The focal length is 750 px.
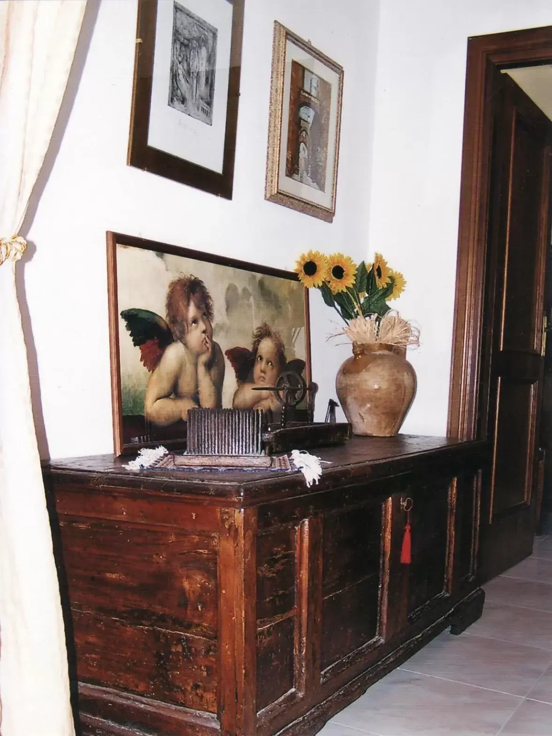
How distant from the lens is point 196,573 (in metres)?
1.57

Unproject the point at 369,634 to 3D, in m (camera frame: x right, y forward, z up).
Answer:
(0.26, 2.09, -0.74)

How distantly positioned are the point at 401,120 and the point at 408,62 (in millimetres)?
256

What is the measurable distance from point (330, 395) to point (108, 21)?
1624 millimetres

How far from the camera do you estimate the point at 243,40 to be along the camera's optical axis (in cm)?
243

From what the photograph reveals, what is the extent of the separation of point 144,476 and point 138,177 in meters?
0.89

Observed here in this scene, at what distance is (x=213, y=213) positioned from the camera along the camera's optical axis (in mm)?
2342

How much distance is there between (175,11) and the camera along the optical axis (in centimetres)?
210

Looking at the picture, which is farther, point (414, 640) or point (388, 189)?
point (388, 189)

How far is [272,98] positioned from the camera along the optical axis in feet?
8.48

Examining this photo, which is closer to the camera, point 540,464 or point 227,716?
point 227,716

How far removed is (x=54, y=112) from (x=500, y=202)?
238 cm

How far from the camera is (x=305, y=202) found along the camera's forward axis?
277 cm

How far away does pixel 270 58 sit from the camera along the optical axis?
8.45ft

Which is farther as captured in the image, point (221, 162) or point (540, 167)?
point (540, 167)

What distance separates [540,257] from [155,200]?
8.23 feet

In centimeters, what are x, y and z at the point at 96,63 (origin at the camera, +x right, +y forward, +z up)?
(-46, 191, 78)

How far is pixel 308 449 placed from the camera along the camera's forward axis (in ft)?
7.11

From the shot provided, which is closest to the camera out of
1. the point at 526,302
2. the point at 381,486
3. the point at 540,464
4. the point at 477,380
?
the point at 381,486

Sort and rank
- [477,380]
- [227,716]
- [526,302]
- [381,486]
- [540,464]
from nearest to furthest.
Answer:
[227,716], [381,486], [477,380], [526,302], [540,464]

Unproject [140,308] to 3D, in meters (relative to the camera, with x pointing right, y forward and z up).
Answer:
(-0.37, 2.04, 0.16)

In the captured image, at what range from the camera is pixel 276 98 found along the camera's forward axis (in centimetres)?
259

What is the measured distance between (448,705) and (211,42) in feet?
6.82
